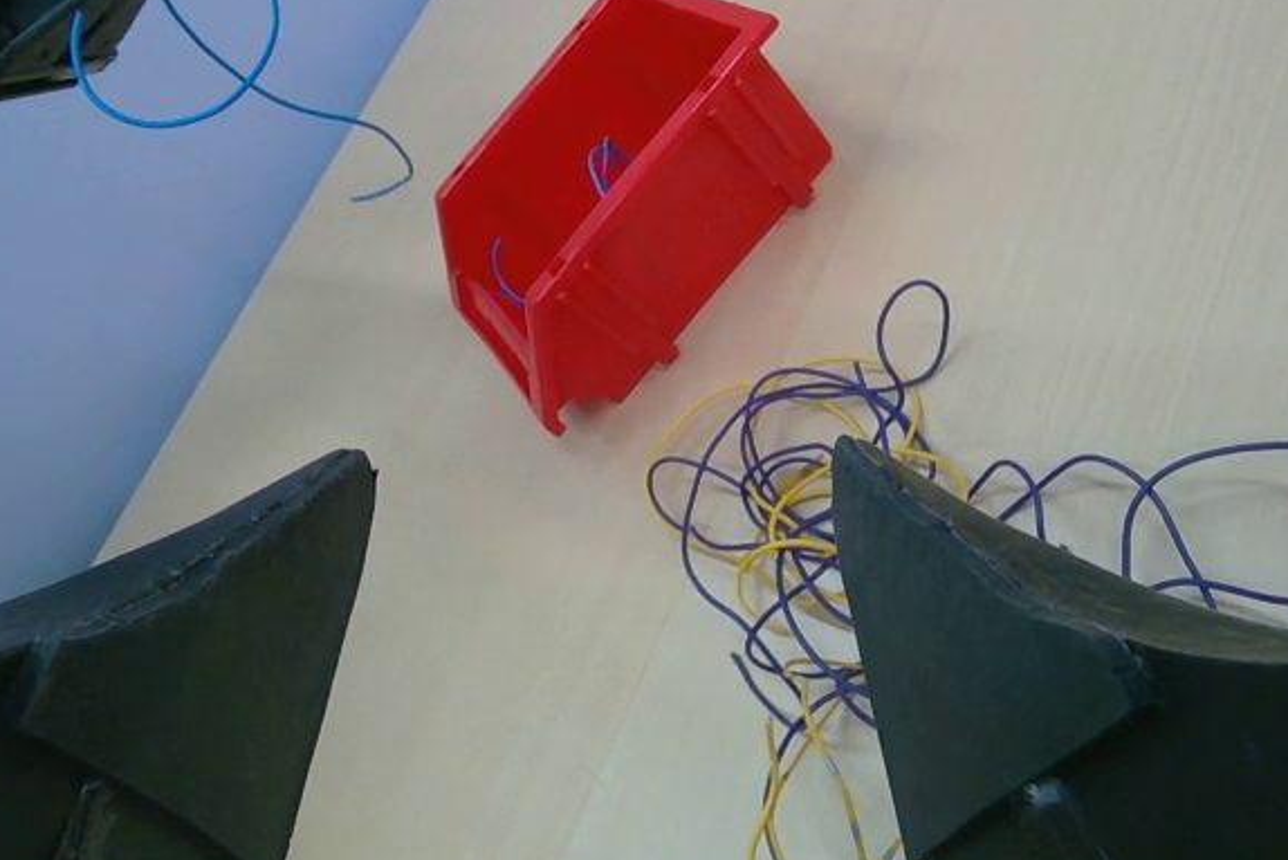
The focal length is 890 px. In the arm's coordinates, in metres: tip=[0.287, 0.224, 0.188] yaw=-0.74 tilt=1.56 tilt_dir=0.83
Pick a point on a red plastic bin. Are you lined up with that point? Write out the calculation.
Red plastic bin: at (663, 72)
Going straight down, the gripper lands at: (957, 710)
Error right in the picture: about -0.054 m
Error up in the picture: about 0.303 m
Picture right, in the arm's axes = (cos(yaw), sin(yaw)) = (cos(-0.74), sin(-0.74)) = (0.738, -0.674)
Picture up, in the arm's axes = (-sin(yaw), cos(yaw)) = (0.674, 0.738)
Move = error right * picture right + error up * picture up = -0.054 * (0.738, -0.674) + 0.303 * (0.674, 0.738) = (0.164, 0.260) m
Target = tip + move = (0.287, 0.224) + (0.164, 0.260) = (0.451, 0.484) m
Length of the move = sqrt(0.164^2 + 0.260^2) = 0.307 m
Lined up (within 0.02 m)? 0.307 >= 0.02, so no
